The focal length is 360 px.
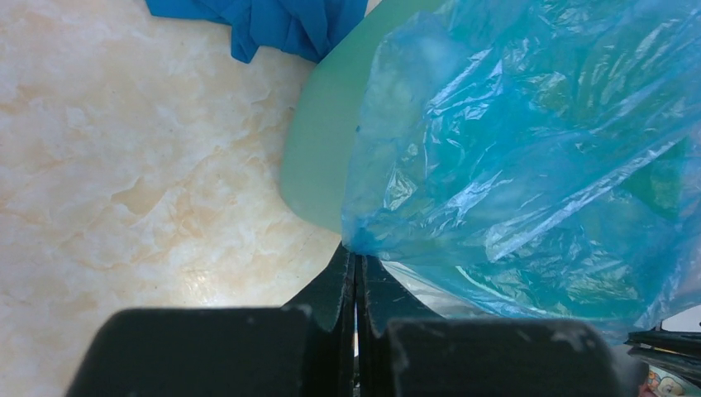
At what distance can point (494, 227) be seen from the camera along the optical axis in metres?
0.15

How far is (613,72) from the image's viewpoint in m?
0.17

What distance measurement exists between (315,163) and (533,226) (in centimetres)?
19.5

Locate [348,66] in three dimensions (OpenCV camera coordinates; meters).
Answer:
(-0.006, -0.108, 0.291)

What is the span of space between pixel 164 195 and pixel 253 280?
0.12 metres

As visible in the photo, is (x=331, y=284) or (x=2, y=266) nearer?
(x=331, y=284)

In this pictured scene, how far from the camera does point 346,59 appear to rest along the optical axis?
297 millimetres

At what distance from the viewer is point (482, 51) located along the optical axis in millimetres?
158

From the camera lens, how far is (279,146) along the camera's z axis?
372 millimetres

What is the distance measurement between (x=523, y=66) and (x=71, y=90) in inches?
13.19

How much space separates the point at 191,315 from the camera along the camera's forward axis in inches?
1.37

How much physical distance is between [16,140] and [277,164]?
0.21 metres

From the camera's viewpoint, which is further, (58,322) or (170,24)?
(170,24)

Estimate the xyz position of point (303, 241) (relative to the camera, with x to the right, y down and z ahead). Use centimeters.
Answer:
(-5.7, 4.6, 38.7)

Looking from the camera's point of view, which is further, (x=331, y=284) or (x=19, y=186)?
(x=19, y=186)

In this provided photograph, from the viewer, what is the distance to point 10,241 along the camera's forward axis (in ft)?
0.90

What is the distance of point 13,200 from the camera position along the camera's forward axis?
27.4 cm
